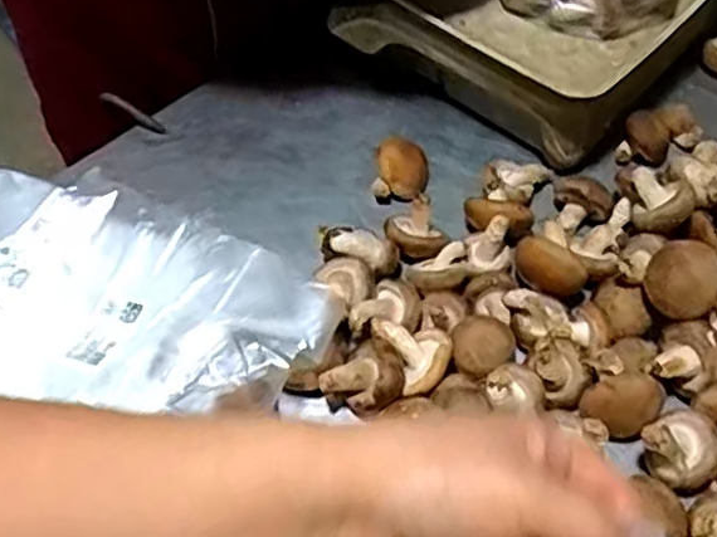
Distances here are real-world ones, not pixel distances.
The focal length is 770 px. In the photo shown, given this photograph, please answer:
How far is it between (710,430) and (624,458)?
5.8cm

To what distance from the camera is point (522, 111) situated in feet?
2.001

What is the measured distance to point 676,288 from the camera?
1.558 feet

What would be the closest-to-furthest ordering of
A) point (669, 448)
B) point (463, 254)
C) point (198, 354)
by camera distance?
point (669, 448) < point (198, 354) < point (463, 254)

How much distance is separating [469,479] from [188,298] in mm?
304

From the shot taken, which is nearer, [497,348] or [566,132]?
[497,348]

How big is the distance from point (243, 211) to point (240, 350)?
0.162m

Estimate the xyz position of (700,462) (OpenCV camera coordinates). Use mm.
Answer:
(207, 118, 459)

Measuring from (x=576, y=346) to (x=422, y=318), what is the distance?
104mm

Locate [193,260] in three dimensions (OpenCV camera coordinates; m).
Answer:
(-0.111, -0.005, 0.522)

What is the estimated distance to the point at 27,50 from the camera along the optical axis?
94.3cm

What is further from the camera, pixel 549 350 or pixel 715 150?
pixel 715 150

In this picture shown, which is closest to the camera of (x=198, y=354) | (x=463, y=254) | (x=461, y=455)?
(x=461, y=455)

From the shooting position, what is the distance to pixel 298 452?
0.840ft

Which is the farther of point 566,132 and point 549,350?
point 566,132

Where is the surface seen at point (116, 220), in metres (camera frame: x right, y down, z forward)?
(-0.173, -0.034, 0.559)

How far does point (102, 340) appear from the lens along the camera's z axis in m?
0.507

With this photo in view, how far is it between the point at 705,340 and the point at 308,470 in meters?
0.328

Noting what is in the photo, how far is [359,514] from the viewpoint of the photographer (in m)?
0.256

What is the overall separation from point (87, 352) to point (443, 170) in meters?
0.304

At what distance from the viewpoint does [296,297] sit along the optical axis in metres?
0.494

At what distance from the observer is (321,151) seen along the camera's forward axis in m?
0.642

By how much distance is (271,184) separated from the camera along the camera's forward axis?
626mm
